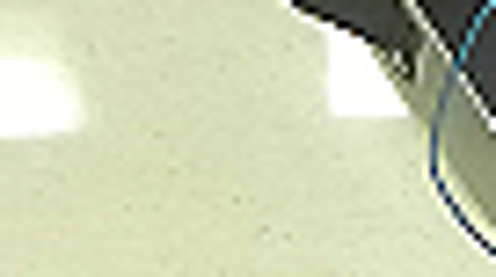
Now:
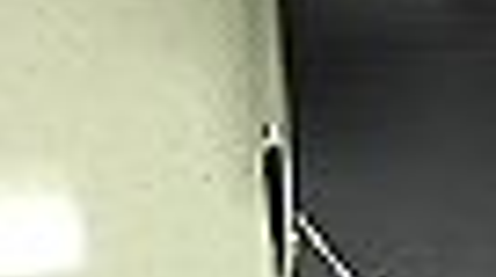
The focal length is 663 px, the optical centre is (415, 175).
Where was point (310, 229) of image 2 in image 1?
out of view
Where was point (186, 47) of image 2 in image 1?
out of view
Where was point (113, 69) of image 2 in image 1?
out of view
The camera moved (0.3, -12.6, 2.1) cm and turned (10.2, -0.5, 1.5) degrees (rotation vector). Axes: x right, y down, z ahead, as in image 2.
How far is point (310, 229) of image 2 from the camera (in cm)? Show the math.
Match in image 1: out of view, so can't triangulate
Estimated depth ≈ 34.7 cm
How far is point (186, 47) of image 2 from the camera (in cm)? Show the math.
Match in image 1: out of view, so can't triangulate
Estimated depth ≈ 59.9 cm
